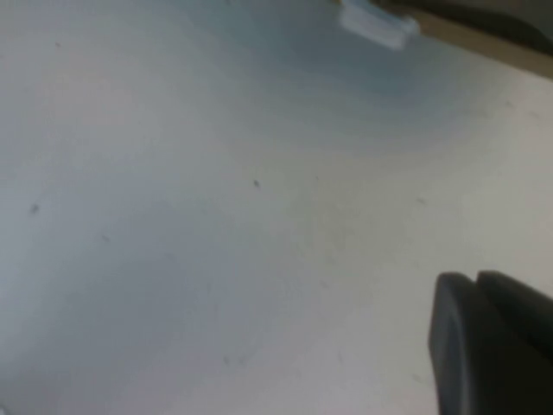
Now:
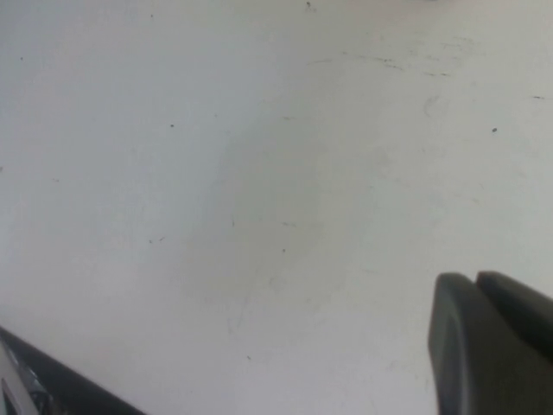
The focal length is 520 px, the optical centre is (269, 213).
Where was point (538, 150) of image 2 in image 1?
out of view
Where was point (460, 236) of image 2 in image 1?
out of view
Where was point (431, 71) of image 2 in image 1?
out of view
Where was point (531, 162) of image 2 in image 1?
out of view
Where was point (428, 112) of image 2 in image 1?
out of view
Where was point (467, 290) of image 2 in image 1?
on the gripper
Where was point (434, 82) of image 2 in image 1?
out of view
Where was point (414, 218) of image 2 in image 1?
out of view
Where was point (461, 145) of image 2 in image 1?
out of view
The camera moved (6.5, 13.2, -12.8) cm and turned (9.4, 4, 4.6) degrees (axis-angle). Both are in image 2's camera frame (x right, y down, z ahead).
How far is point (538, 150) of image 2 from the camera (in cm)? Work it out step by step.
In image 1: out of view, so can't triangulate
Depth by eye ~ 41.7 cm
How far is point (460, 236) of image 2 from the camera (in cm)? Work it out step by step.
In image 1: out of view, so can't triangulate
Depth by eye ~ 39.6 cm
